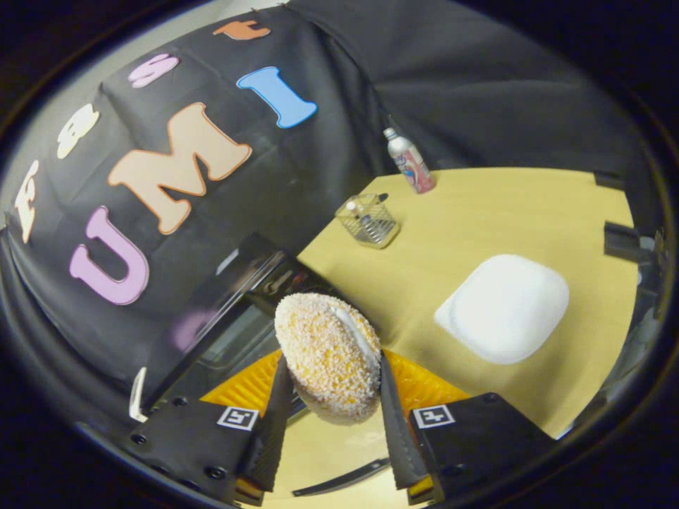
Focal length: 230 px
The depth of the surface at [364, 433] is 181 mm.
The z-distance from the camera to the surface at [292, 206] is 691 mm.
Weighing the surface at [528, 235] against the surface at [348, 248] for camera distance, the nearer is the surface at [528, 235].
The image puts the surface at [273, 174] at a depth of 636 mm.
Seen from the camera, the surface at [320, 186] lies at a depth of 721 mm.
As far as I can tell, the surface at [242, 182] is 594 mm from the camera.
